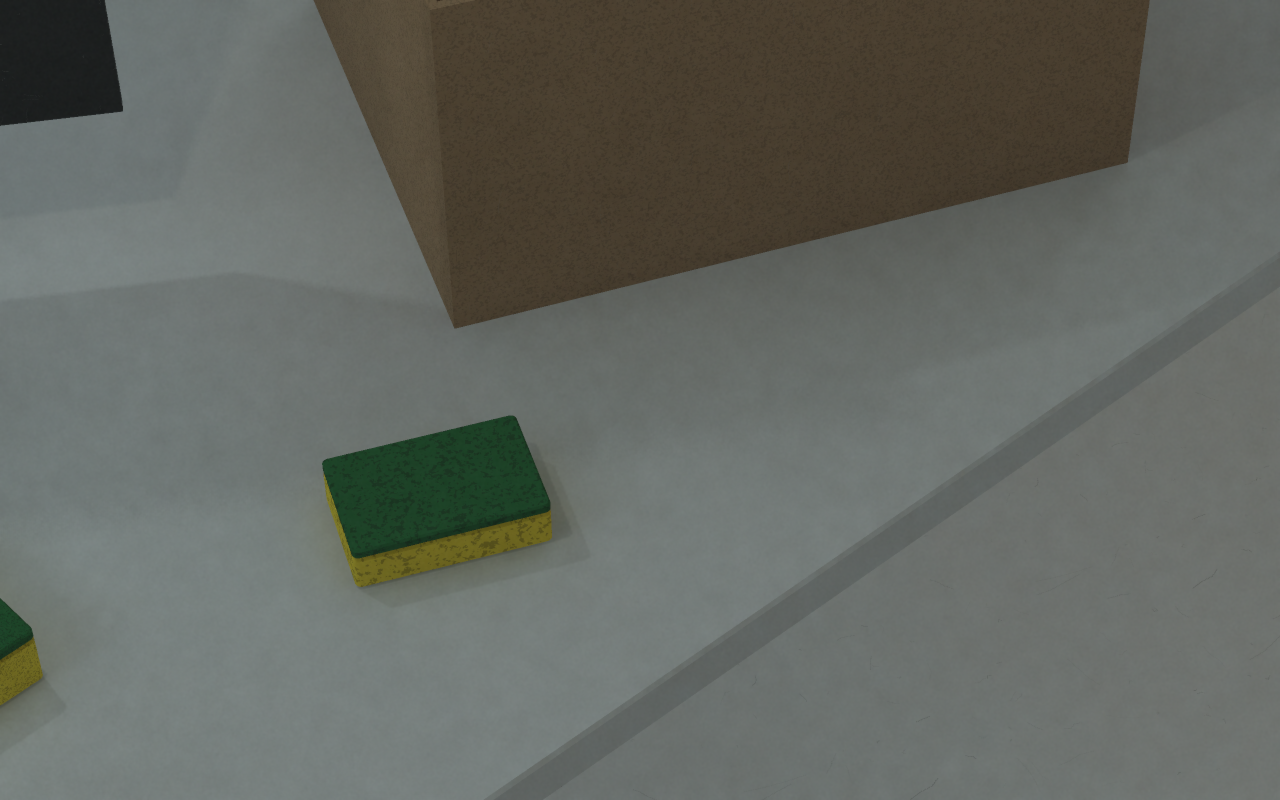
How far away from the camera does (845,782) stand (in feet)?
7.716

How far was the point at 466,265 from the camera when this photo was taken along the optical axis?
1638 millimetres

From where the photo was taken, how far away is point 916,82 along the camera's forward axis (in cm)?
165.5

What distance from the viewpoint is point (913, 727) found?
238.8cm

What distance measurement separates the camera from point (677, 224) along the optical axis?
166.9cm

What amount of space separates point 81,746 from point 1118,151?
0.677 m

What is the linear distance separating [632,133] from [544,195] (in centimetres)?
5.7

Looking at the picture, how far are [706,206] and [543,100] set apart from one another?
0.135 metres

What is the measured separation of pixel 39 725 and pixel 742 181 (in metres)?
0.476

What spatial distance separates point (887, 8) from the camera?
1.610m

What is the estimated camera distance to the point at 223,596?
5.047ft

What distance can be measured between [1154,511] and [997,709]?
25.2 centimetres

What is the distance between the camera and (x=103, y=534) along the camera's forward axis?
156.8 cm

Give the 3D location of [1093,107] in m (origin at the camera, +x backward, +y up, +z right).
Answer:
(-1.714, 0.163, 0.252)

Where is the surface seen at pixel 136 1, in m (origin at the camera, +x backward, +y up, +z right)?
(-1.867, 0.242, -0.305)

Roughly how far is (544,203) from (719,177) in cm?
9.9

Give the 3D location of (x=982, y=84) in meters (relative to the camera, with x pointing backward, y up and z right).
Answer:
(-1.672, 0.171, 0.186)

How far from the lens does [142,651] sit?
1514mm
